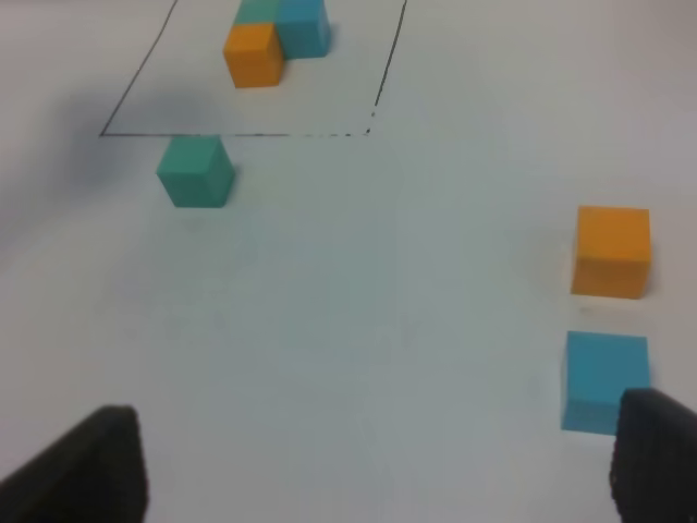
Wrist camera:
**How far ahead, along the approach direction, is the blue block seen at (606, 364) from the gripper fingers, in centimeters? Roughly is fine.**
19 cm

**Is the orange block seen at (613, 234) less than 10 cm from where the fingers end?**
nope

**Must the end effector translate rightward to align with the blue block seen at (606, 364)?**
yep

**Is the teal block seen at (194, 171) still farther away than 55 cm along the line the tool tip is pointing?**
nope

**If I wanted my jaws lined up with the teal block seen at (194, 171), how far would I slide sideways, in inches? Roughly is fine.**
4 in left

